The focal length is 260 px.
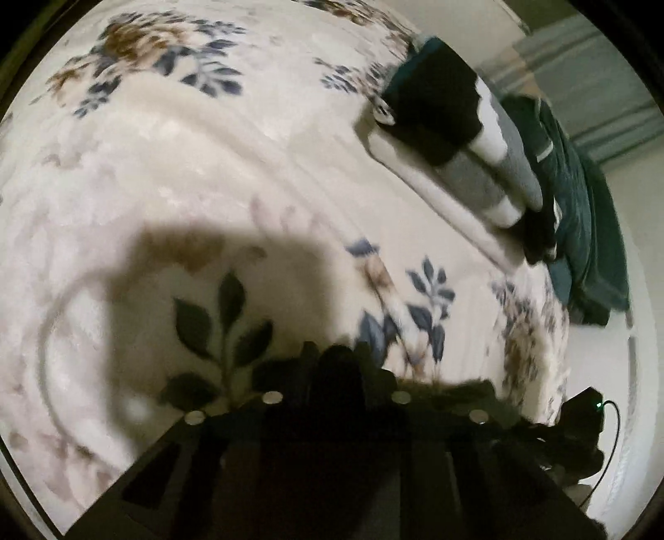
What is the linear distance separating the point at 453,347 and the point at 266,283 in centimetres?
18.0

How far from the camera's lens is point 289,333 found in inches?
5.26

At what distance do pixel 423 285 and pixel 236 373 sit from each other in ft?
0.529

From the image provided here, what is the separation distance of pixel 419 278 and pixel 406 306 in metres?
0.033

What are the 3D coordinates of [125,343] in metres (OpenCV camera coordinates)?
(-0.096, 0.029, 0.083)

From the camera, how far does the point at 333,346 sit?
5.77 inches

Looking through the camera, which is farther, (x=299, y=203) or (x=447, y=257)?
(x=447, y=257)

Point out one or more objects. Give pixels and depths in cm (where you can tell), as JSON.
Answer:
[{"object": "dark teal garment", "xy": [581, 207]}, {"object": "cream floral blanket", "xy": [207, 166], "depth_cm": 12.4}, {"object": "small dark garment", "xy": [456, 393], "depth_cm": 19.8}]

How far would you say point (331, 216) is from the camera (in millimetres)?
169

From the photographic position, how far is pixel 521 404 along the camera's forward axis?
12.22 inches

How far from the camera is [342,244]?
16.9cm

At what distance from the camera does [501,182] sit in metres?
0.202

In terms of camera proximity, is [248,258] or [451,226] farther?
[451,226]

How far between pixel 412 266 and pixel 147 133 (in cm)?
21.8

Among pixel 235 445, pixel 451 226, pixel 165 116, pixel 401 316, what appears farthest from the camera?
pixel 451 226

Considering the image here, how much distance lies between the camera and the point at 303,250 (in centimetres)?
15.1

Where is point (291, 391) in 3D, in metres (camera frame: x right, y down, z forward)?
(-0.016, 0.041, 0.085)

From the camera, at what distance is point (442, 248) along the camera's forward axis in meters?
0.245
